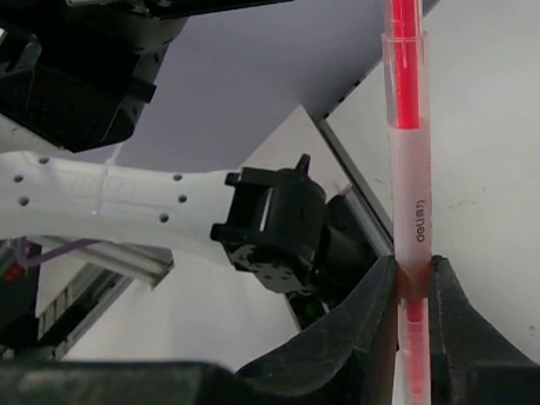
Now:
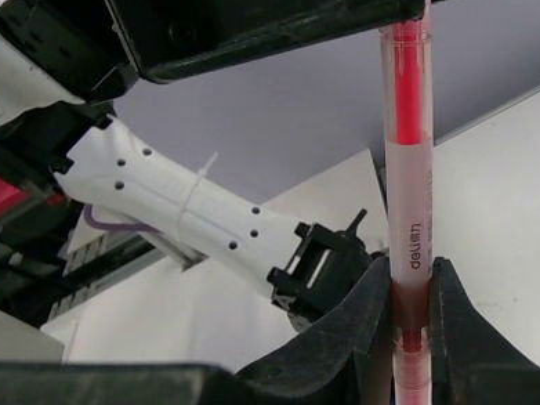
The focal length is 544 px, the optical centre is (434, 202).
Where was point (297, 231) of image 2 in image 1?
[228, 182]
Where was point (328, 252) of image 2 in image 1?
[270, 190]
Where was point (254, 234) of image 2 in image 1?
[183, 199]
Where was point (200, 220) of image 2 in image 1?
[120, 198]
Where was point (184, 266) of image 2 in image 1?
[152, 283]
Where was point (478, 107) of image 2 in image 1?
hidden
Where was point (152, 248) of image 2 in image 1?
[117, 278]
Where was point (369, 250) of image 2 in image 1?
[327, 198]
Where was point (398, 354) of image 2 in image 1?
moved
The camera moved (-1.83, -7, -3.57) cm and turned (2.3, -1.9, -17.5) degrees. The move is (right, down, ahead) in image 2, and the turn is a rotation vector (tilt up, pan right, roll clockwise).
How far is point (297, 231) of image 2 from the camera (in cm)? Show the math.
Match in image 1: (228, 182)
Lens distortion: small
Without the rotation = (228, 182) rotated by (-2.3, 1.9, 17.5) degrees = (261, 146)
Shift in y = 146 - 231 = -85 px
Pixels from centre = 146 - 202 = -56 px
Depth = (focal length · move down - pixels from centre · move ahead) / shift = (544 · (-7) - (-56) · (-3.57)) / (-85) = (-3808 - 199.92) / (-85) = -4007.92 / (-85) = 47.2 cm
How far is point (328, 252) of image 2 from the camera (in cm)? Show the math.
Match in image 1: (270, 190)
Lens distortion: small
Without the rotation = (270, 190) rotated by (-2.3, 1.9, 17.5) degrees = (297, 166)
Shift in y = 166 - 252 = -86 px
Pixels from centre = 166 - 202 = -36 px
Depth = (focal length · move down - pixels from centre · move ahead) / shift = (544 · (-7) - (-36) · (-3.57)) / (-86) = (-3808 - 128.52) / (-86) = -3936.52 / (-86) = 45.8 cm
